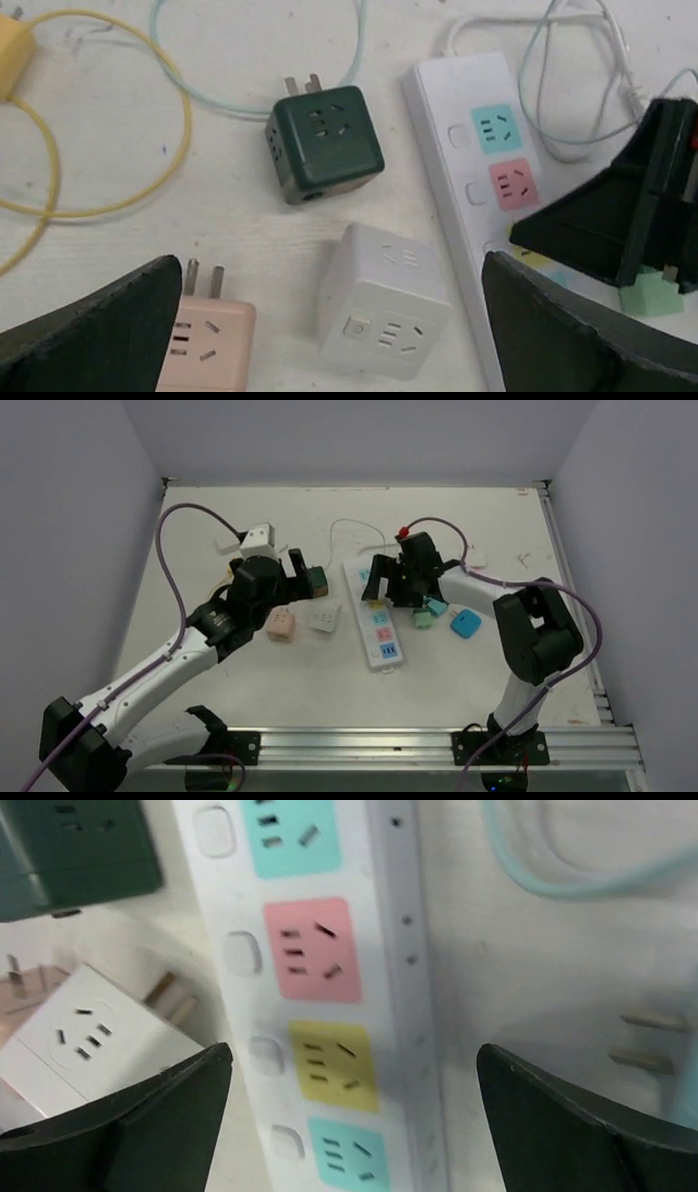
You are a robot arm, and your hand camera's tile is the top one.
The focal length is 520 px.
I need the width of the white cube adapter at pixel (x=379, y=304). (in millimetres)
76 millimetres

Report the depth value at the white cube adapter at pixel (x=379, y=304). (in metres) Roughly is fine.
0.27 metres, roughly.

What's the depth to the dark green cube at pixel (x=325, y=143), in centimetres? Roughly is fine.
Roughly 30 centimetres.

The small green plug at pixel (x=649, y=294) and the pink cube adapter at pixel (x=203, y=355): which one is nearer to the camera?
the pink cube adapter

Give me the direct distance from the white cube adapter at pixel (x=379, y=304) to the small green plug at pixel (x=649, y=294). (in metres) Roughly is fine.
Just about 0.24 metres.

